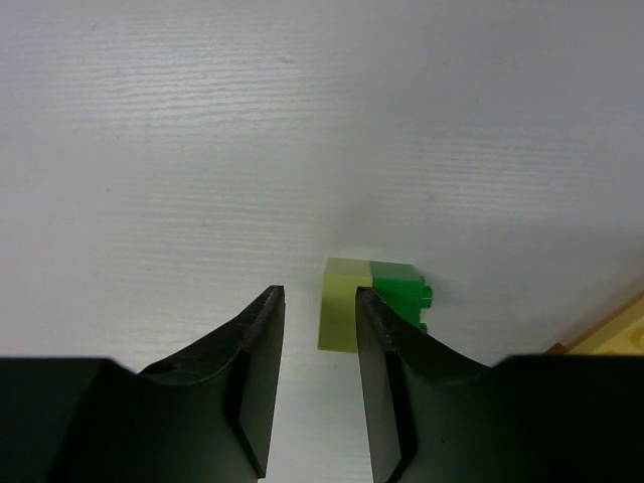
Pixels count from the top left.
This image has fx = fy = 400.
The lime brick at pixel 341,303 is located 9 mm from the end effector's fingertips.
